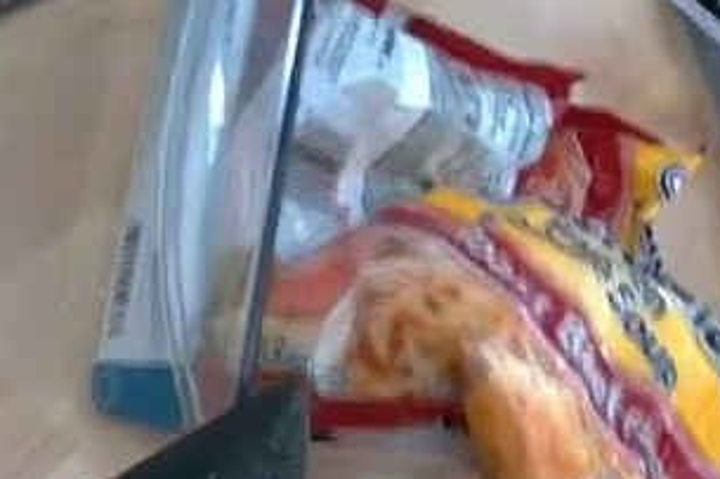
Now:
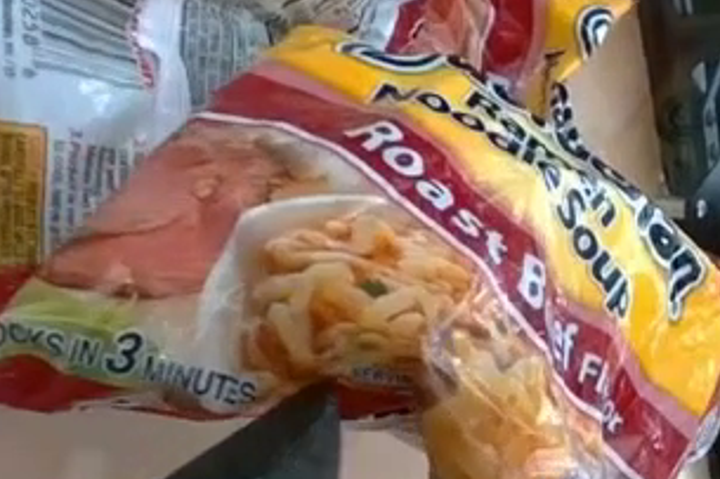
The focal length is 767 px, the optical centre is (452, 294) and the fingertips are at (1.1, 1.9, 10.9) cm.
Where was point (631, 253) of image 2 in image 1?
[680, 343]
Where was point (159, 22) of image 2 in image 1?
[350, 186]
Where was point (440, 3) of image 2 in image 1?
[547, 167]
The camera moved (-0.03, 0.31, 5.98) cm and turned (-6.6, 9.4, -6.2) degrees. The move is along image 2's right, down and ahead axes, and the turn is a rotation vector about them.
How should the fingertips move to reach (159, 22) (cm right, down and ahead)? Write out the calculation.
Match in image 1: (350, 186)
Lens distortion: small
Corrected for the turn = (350, 186) rotated by (6.6, -9.4, 6.2) degrees = (232, 70)
Parallax in x = 232 - 159 = 73 px
Pixels from centre = 232 - 452 = -220 px
Depth = (focal length · move right - pixels from centre · move ahead) / parallax = (767 · (-0.03) - (-220) · 5.98) / 73 = (-23.01 - (-1315.6)) / 73 = 1292.59 / 73 = 17.7 cm
Right of the camera = (x - centre x) · depth / focal length = (159 - 452) · 17.7 / 767 = -6.8 cm
Down from the camera = (y - centre y) · depth / focal length = (22 - 294) · 17.7 / 767 = -6.3 cm
From the fingertips = (right, down, depth) - fingertips = (-6.8, -6.3, 17.7) - (1.1, 1.9, 10.9) = (-7.9, -8.2, 6.8) cm
Is that point where the fingertips would close? no
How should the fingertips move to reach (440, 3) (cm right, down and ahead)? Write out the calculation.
Match in image 1: (547, 167)
Lens distortion: small
Corrected for the turn = (547, 167) rotated by (6.6, -9.4, 6.2) degrees = (440, 80)
Parallax in y = 80 - 3 = 77 px
Pixels from centre = 80 - 294 = -214 px
Depth = (focal length · move down - pixels from centre · move ahead) / parallax = (767 · 0.31 - (-214) · 5.98) / 77 = (237.77 - (-1279.72)) / 77 = 1517.49 / 77 = 19.7 cm
Right of the camera = (x - centre x) · depth / focal length = (440 - 452) · 19.7 / 767 = -0.3 cm
Down from the camera = (y - centre y) · depth / focal length = (3 - 294) · 19.7 / 767 = -7.5 cm
From the fingertips = (right, down, depth) - fingertips = (-0.3, -7.5, 19.7) - (1.1, 1.9, 10.9) = (-1.4, -9.4, 8.8) cm
Is that point where the fingertips would close? no
